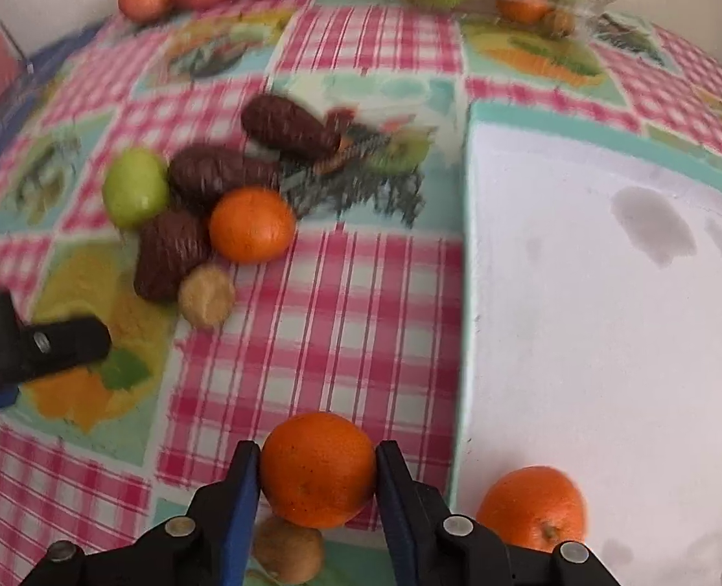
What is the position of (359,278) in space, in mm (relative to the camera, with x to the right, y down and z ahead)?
(-1, -6, 168)

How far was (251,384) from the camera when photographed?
0.497ft

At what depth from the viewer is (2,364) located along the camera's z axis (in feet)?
0.192

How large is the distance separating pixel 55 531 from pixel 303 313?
0.163 metres

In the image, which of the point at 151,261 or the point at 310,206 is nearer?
the point at 151,261

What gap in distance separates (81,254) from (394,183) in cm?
17.8

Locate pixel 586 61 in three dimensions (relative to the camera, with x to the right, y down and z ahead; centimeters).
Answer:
(17.5, -18.2, 22.9)

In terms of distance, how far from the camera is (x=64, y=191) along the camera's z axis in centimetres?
21.4

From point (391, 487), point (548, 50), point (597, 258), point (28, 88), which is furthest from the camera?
point (28, 88)

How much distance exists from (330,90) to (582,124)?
14.3 centimetres

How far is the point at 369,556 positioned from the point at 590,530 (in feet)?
0.292

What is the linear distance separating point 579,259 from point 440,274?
6.8 centimetres

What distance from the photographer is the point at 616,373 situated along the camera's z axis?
0.141m

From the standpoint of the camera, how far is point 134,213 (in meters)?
0.165

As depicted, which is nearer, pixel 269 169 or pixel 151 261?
pixel 151 261

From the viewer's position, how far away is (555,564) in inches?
2.40

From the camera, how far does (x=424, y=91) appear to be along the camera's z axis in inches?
8.40

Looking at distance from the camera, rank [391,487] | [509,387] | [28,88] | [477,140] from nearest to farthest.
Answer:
1. [391,487]
2. [509,387]
3. [477,140]
4. [28,88]

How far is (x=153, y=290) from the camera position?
0.505 ft

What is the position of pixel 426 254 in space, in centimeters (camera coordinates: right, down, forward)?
(2.9, -1.7, 17.1)

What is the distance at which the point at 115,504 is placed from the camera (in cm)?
13.0

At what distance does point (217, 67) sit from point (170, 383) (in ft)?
0.744

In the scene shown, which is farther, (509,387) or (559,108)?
(559,108)
